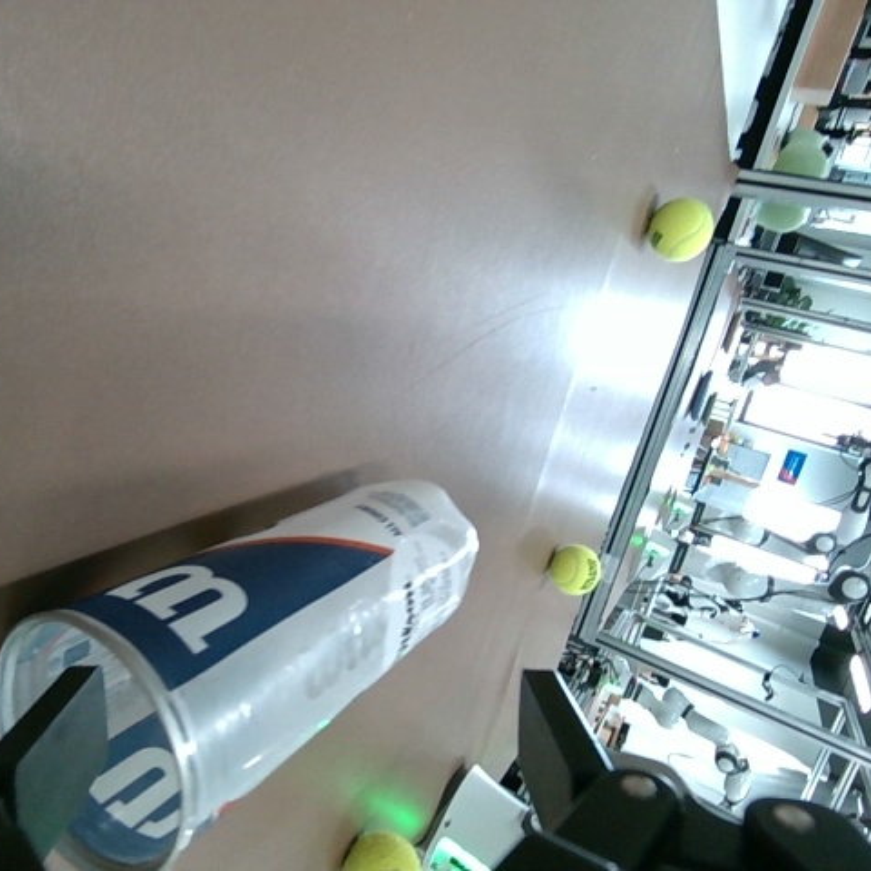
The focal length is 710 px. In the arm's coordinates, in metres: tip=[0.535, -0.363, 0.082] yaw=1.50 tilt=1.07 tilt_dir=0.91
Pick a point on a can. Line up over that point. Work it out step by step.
Can: pixel (231, 652)
Where the gripper would land: (133, 606)
Error right in the picture ≈ 0.012 m
Error up in the picture ≈ -0.016 m
Picture right, in the arm's axes = (cos(yaw), sin(yaw)) = (cos(1.50), sin(1.50)) = (0.071, 0.997)
Picture up, in the arm's axes = (-sin(yaw), cos(yaw)) = (-0.997, 0.071)
Move = error right × picture right + error up × picture up = 0.012 × (0.071, 0.997) + (-0.016) × (-0.997, 0.071) = (0.017, 0.011) m
Goal = tip + move = (0.535, -0.363) + (0.017, 0.011) = (0.552, -0.352) m
Distance to move = √(0.017² + 0.011²) = 0.02025 m
Already lined up (within 0.02 m)? 0.02025 ≥ 0.02, so no
